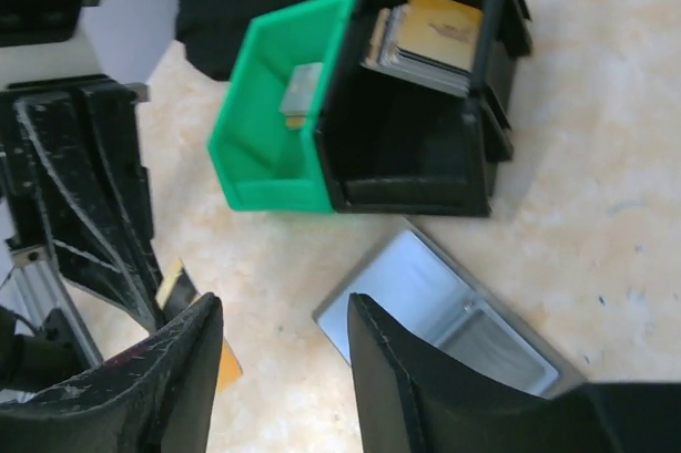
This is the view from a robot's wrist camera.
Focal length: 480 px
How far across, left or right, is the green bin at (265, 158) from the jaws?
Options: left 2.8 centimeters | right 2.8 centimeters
left 2.8 centimeters
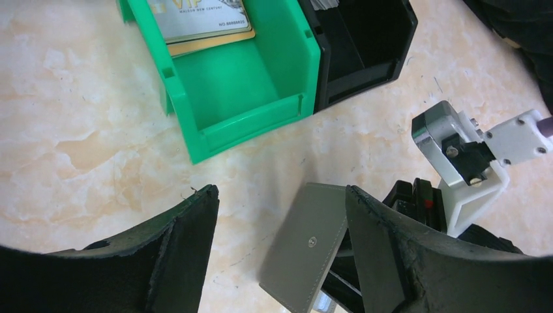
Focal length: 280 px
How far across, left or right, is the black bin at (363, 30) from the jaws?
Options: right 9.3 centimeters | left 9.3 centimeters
right 9.3 centimeters
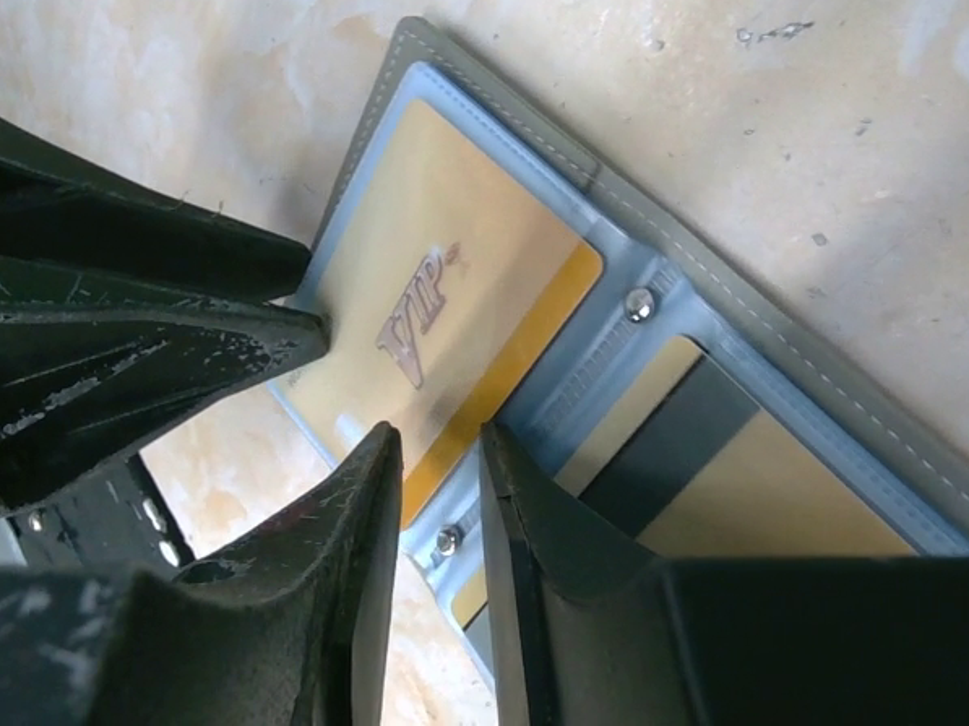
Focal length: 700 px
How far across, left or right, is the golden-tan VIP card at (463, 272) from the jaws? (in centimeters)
Right 0.4 centimeters.
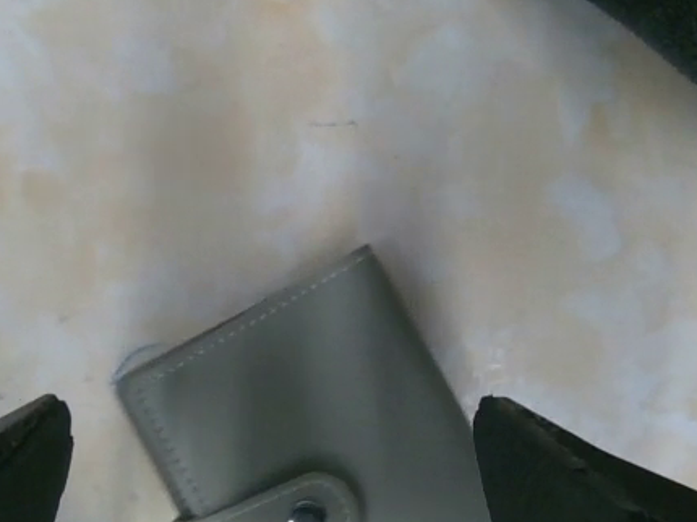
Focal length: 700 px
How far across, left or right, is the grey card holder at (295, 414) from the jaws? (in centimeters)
Right 0.4 centimeters.
